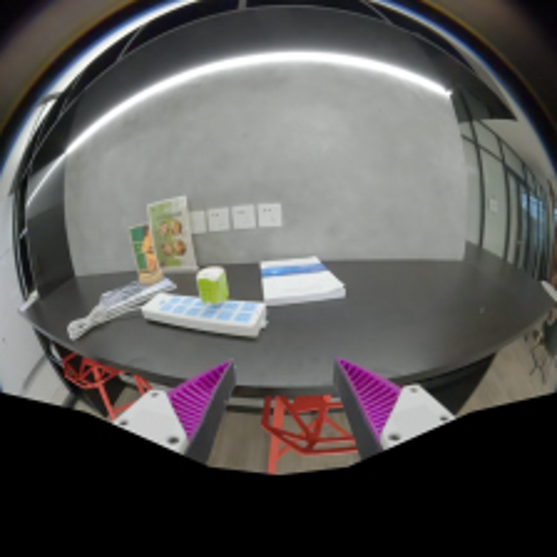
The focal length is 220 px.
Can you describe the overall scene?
A dark table stands against a plain grey wall, with a power strip, papers and a few printed items on it. Red metal frames are visible beneath the table, and a two-fingered gripper with purple ridged pads reaches in from the bottom. A bright strip of light curves across the top of the view.
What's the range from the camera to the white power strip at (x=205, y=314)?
about 18.3 inches
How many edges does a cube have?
A cube has twelve edges.
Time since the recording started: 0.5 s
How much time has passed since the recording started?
0.5 seconds
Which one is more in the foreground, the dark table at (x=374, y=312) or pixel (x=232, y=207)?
the dark table at (x=374, y=312)
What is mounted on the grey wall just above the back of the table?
A row of white square wall plates is mounted there.
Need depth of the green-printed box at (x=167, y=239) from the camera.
about 32.1 inches
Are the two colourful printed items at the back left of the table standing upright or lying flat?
They are standing upright.
